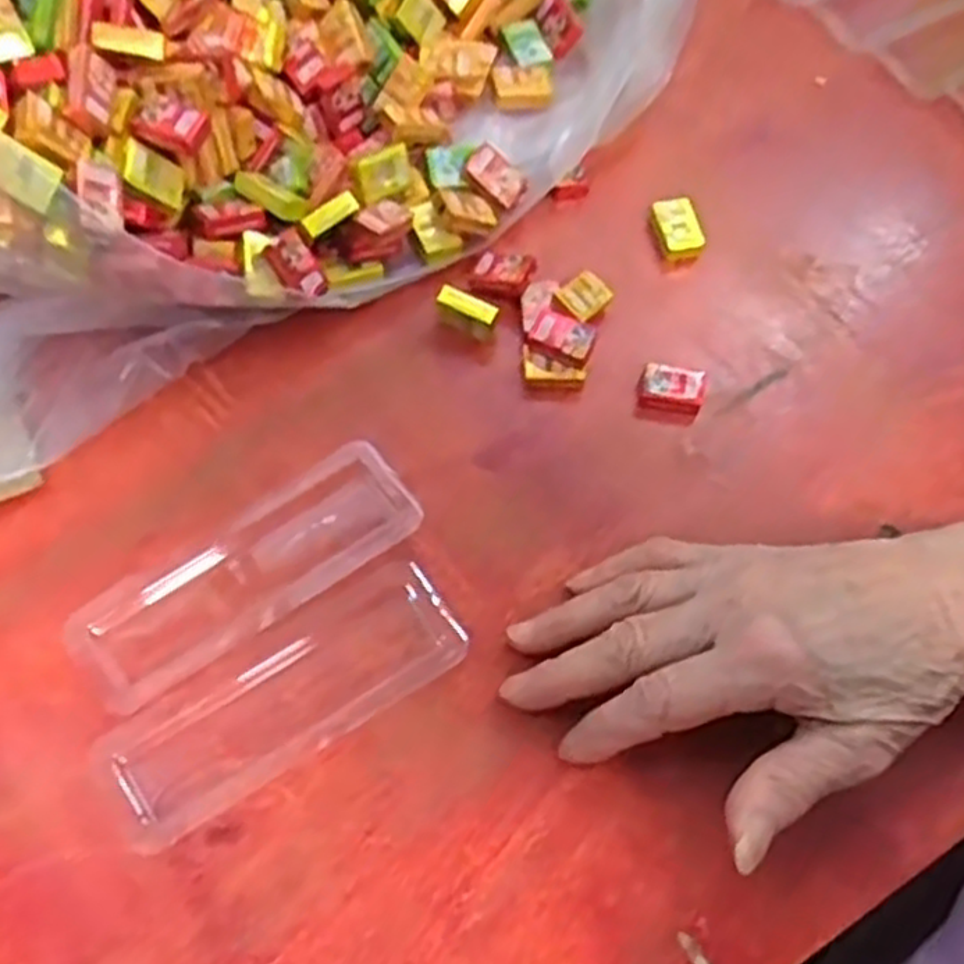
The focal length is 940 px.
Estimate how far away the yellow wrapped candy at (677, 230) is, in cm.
40.4
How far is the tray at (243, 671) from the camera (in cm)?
35.1
